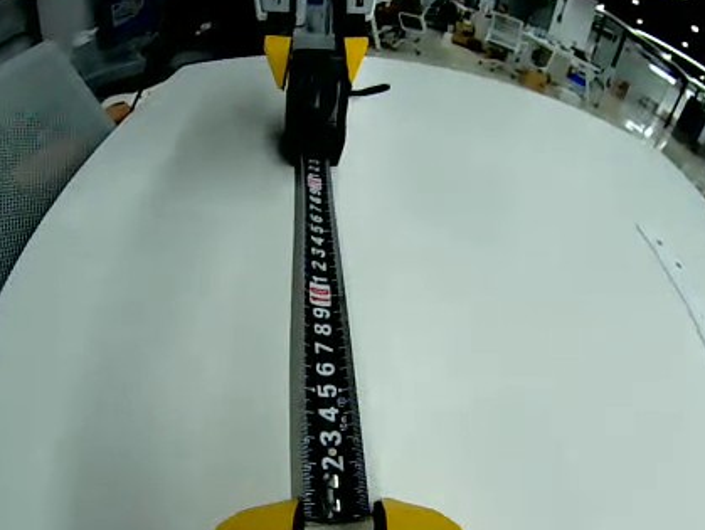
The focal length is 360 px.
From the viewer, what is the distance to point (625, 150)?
52.1 centimetres

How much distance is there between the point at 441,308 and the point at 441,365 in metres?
0.035

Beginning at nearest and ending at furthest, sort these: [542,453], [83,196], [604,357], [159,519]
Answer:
[159,519]
[542,453]
[604,357]
[83,196]

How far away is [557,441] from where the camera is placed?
0.456ft

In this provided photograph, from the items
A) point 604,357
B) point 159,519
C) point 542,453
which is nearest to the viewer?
point 159,519

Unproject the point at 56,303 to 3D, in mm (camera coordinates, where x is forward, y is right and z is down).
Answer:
(160, -178, 14)

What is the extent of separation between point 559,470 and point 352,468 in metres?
0.104

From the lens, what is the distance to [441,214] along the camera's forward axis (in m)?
0.245

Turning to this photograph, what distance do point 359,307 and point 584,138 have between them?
53.5 cm

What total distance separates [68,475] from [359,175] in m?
0.263

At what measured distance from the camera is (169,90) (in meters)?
0.415

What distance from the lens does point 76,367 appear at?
0.136 meters

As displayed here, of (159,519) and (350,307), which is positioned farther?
(350,307)

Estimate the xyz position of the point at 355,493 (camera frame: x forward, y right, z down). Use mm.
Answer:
(108, 2, 81)

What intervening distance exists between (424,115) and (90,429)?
410 millimetres

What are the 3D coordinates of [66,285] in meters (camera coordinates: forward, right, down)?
(0.170, -0.177, 0.004)

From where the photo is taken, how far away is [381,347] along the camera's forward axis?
165mm

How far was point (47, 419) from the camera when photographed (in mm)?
113

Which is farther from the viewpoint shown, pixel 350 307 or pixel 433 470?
pixel 350 307

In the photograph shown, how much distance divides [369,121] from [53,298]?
31.2 cm

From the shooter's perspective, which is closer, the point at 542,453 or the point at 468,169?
the point at 542,453

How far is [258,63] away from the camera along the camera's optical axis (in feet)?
1.650

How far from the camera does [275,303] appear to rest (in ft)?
0.578
